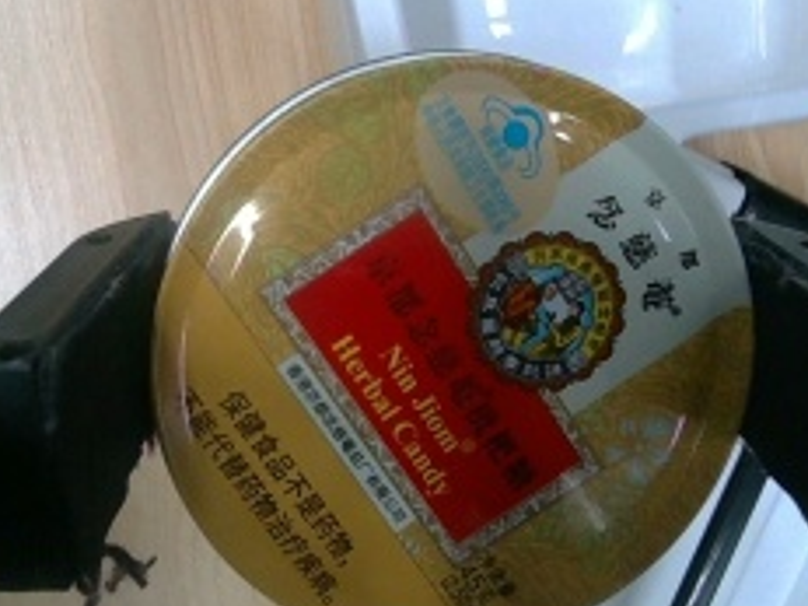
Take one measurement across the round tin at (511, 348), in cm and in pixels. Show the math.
Physical size ≈ 6.6 cm
Edge pixels: (159, 348), (750, 348)
Size in the image = 750 - 159 = 591 px
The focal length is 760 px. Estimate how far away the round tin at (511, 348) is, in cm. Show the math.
Distance from the camera = focal length × physical size / size in the image = 760 × 6.6 / 591 = 8.5 cm
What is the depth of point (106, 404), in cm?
7.7
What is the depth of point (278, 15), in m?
0.245
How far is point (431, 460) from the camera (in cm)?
8.3
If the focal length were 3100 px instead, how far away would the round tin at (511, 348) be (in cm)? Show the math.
Distance from the camera = focal length × physical size / size in the image = 3100 × 6.6 / 591 = 34.6 cm
